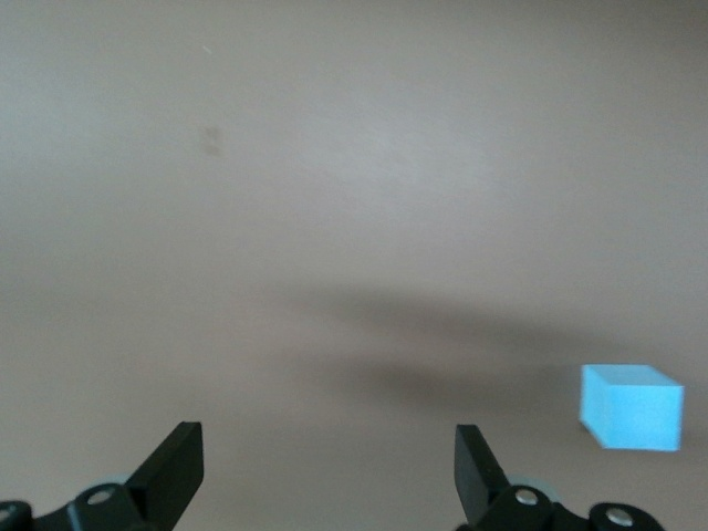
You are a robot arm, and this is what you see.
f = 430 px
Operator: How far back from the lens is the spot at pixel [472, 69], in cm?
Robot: 40.2
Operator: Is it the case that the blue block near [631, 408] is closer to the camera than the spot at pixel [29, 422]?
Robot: Yes.
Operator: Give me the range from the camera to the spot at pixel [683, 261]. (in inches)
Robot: 15.9
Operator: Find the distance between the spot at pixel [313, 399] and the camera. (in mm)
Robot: 475
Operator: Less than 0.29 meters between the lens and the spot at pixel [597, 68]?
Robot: No.
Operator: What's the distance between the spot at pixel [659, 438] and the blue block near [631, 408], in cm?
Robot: 3.6
